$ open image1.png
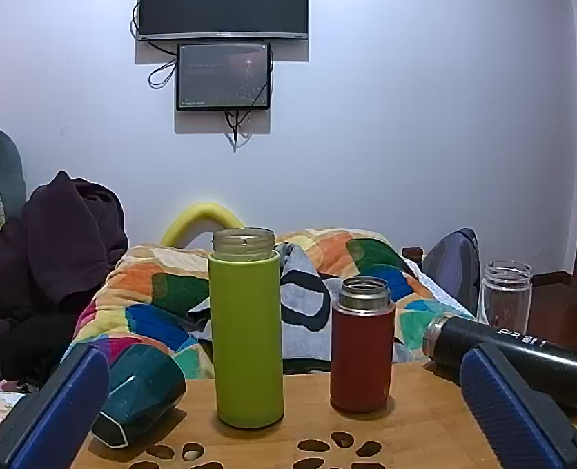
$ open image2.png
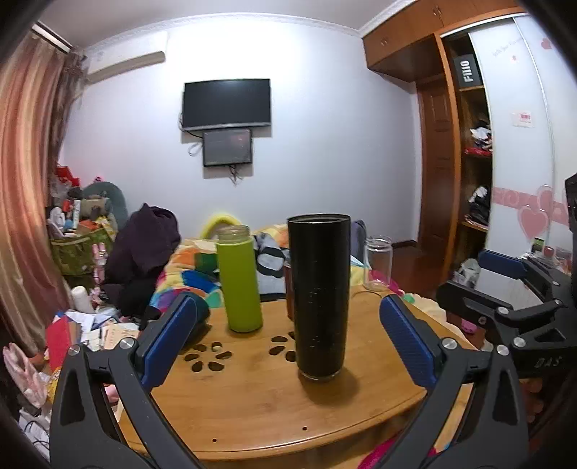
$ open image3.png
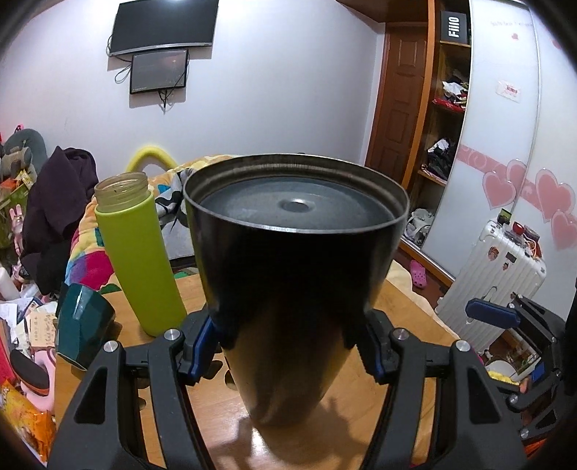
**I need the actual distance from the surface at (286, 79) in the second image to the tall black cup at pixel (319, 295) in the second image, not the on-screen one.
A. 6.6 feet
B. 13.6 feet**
A

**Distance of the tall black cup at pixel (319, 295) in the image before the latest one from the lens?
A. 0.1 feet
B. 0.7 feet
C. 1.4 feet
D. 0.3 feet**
B

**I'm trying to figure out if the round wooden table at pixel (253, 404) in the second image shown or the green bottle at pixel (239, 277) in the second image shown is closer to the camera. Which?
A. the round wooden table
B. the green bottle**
A

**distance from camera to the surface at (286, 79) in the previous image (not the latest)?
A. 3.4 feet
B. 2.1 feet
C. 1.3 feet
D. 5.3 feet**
D

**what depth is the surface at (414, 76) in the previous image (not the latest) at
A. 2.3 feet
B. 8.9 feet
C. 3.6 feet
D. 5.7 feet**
D

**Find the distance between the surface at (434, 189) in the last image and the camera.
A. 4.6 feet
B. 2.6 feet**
A

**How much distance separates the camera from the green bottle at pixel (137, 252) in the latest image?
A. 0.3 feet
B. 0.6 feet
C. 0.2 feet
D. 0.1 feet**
B

